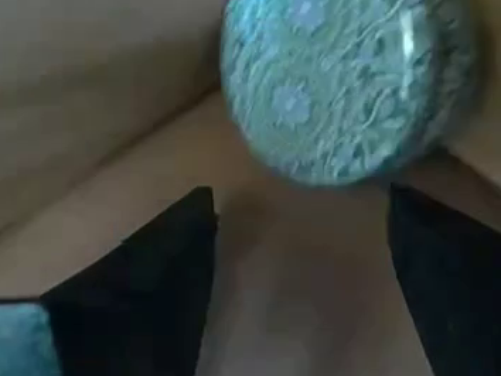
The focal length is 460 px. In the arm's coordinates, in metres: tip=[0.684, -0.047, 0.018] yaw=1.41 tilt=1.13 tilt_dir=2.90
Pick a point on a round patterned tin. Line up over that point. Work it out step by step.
Round patterned tin: at (344, 53)
Spot straight below the gripper: (297, 251)
Gap right in the image ≈ 0.004 m
Gap up in the image ≈ 0.028 m
Image right, in the arm's axes = (cos(yaw), sin(yaw)) = (cos(1.41), sin(1.41)) = (0.160, 0.987)
Image up, in the arm's axes = (-sin(yaw), cos(yaw)) = (-0.987, 0.160)
Move = gap right · image right + gap up · image up = 0.004 · (0.160, 0.987) + 0.028 · (-0.987, 0.160) = (-0.027, 0.008) m
Target = tip + move = (0.684, -0.047) + (-0.027, 0.008) = (0.657, -0.039) m
Length of the move = √((-0.027)² + 0.008²) = 0.028 m
Already lined up (within 0.02 m)? 0.028 ≥ 0.02, so no
